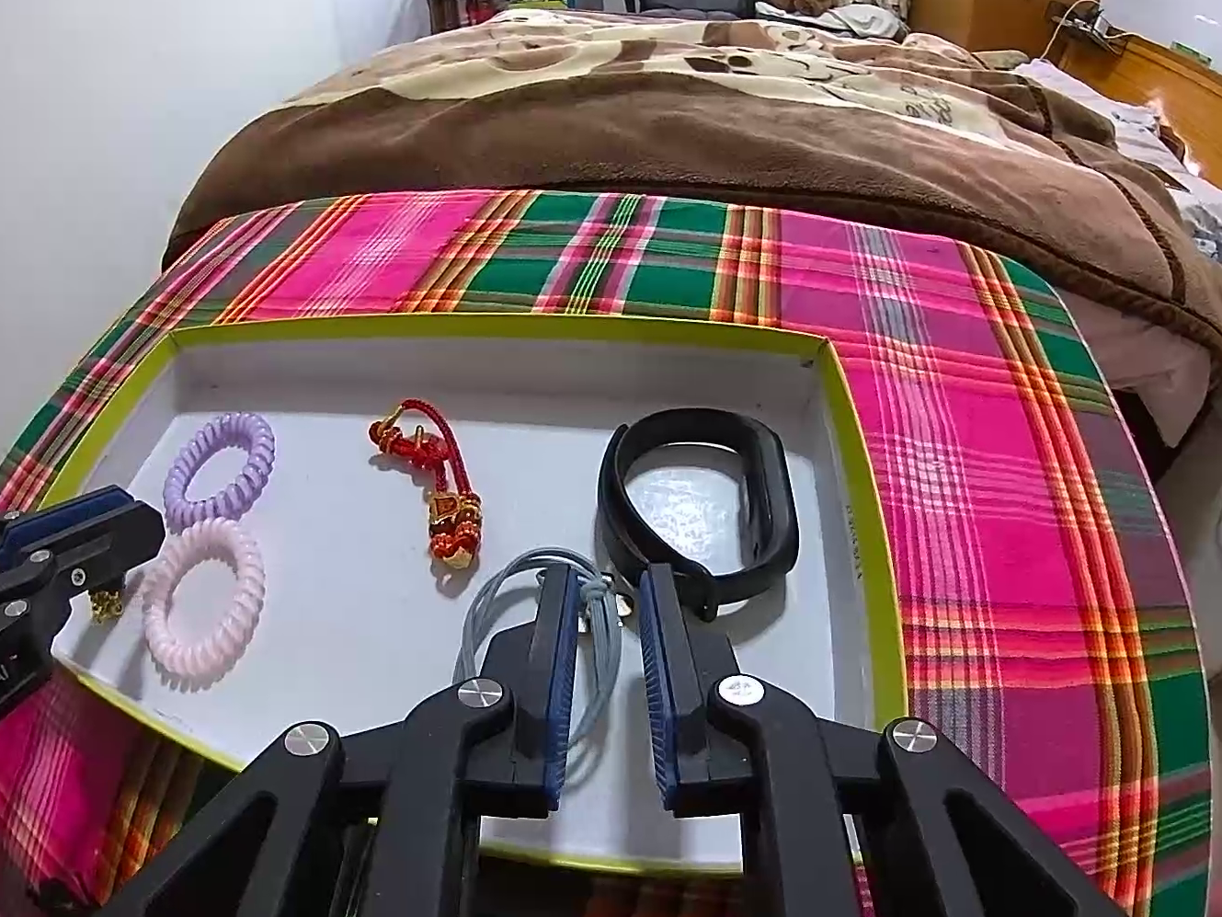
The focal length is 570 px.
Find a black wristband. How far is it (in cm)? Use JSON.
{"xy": [631, 539], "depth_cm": 14.2}
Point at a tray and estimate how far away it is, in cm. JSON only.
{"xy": [355, 638], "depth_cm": 14.0}
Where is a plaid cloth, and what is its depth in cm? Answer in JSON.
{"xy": [1049, 635], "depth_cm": 12.7}
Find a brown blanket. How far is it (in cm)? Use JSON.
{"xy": [911, 136], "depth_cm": 59.5}
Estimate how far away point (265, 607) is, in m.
0.146
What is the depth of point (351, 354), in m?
0.198
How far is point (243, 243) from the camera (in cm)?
32.4
